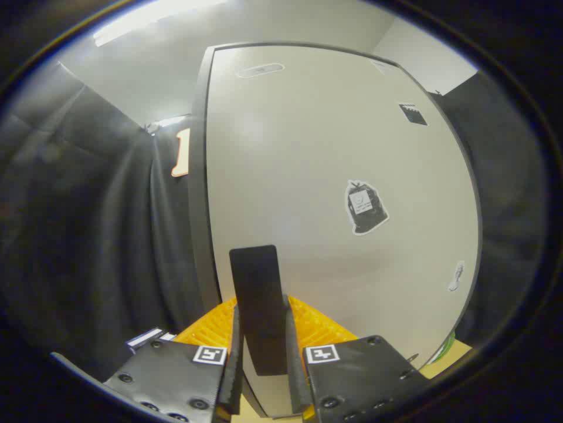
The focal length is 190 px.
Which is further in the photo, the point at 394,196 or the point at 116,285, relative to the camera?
the point at 116,285

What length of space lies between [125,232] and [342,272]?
782 millimetres

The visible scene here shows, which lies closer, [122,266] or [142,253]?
[122,266]

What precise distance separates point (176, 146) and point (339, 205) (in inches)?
38.75

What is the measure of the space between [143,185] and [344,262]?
0.919 m

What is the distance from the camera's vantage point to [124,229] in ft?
1.851

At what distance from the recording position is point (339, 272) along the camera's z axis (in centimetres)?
15.7

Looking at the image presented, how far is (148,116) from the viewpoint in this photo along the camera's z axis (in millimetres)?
801

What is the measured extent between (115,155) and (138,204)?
0.282 m

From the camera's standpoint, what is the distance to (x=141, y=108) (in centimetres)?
73.6

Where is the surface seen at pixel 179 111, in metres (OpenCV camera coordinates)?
(-0.624, -0.734, 0.935)

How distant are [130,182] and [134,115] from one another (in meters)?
0.486

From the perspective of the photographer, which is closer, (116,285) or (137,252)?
(116,285)

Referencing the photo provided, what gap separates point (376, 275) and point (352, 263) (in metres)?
0.031

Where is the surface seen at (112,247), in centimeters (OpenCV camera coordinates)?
(-61.1, 14.4, 48.4)

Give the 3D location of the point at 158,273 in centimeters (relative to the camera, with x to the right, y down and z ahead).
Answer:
(-54.2, 31.1, 68.1)

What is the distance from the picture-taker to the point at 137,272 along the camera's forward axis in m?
0.573

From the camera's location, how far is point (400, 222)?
0.166 m

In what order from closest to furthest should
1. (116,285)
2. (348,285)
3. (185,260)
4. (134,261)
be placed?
1. (348,285)
2. (116,285)
3. (134,261)
4. (185,260)

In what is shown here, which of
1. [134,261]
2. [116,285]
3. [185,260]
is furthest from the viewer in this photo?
[185,260]

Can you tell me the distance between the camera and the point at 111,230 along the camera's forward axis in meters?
0.497

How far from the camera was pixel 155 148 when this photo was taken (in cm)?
82.2

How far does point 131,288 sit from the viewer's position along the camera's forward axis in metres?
0.508
